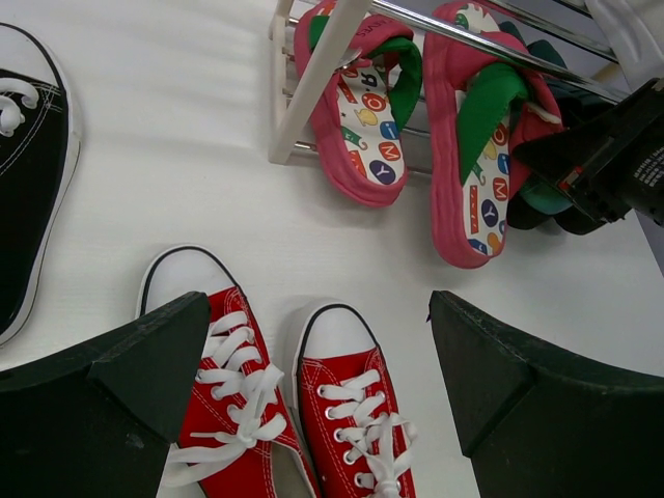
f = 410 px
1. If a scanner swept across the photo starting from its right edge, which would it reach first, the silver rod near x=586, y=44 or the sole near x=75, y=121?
The silver rod
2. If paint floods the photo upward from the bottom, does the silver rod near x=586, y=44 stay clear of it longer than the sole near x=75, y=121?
Yes
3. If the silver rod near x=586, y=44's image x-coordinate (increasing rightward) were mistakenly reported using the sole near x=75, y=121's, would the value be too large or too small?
Too small
